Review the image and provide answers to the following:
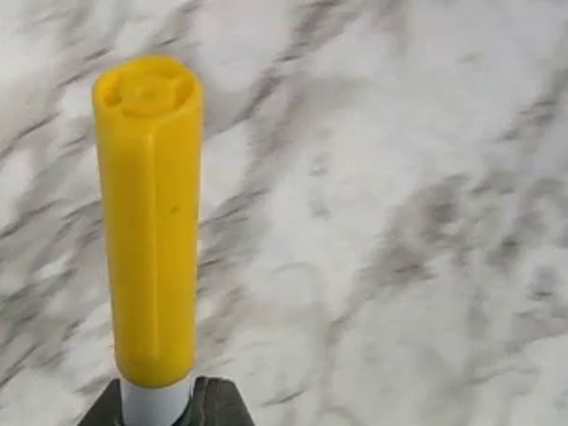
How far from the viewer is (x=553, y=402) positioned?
47.2cm

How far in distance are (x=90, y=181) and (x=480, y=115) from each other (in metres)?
0.245

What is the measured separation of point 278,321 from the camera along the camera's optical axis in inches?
14.13

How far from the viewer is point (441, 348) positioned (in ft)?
1.382

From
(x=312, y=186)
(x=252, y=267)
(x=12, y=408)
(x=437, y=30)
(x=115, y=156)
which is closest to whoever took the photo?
(x=115, y=156)

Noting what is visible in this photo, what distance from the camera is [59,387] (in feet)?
0.951

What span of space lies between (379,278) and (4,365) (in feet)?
0.630

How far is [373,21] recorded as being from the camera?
1.405 ft

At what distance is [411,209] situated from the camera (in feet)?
1.391

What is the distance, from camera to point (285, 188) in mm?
374

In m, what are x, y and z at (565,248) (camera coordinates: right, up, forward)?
(0.167, -0.023, 0.501)

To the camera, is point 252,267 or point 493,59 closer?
point 252,267

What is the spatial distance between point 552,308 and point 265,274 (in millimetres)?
209

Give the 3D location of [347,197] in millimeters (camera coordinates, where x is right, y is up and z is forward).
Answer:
(30, 6, 397)

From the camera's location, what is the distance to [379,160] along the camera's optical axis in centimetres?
41.5

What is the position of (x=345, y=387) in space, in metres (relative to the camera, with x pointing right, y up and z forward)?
(0.028, -0.082, 0.377)

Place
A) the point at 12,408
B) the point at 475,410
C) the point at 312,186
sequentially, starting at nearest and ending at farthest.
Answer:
1. the point at 12,408
2. the point at 312,186
3. the point at 475,410

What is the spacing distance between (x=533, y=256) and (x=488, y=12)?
0.466ft

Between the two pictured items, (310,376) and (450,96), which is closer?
(310,376)

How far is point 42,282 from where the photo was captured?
11.54 inches

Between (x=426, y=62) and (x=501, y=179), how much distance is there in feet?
0.264

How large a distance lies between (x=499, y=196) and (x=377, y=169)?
94 mm

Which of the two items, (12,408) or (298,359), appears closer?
(12,408)
